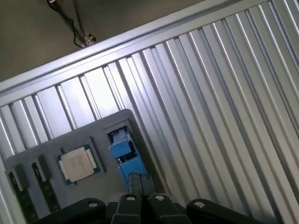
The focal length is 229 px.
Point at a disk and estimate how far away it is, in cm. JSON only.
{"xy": [122, 151], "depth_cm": 18.7}
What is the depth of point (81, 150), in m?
0.327
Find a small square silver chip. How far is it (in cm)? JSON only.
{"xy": [77, 163], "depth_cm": 32.5}
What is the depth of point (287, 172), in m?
0.345
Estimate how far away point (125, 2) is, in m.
1.226
